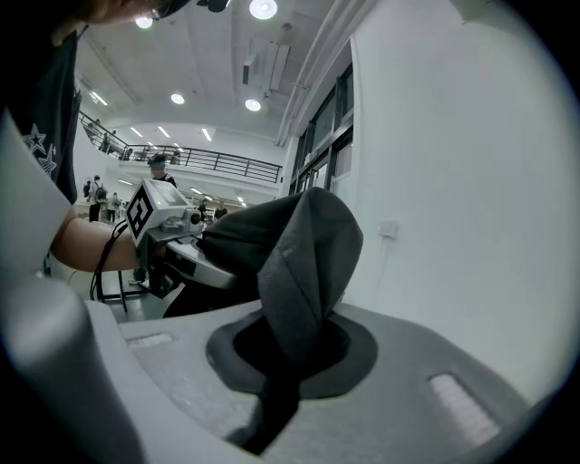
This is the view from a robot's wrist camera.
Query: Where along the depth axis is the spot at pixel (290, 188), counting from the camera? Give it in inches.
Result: 171.7 inches.
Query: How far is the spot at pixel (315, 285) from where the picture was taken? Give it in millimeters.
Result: 80 millimeters.
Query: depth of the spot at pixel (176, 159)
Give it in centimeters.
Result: 420.4 centimeters.
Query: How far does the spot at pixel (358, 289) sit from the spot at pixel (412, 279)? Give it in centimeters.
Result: 34.0 centimeters.
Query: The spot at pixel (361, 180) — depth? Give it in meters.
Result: 0.888 meters.
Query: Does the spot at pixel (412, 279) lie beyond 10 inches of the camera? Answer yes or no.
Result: Yes.
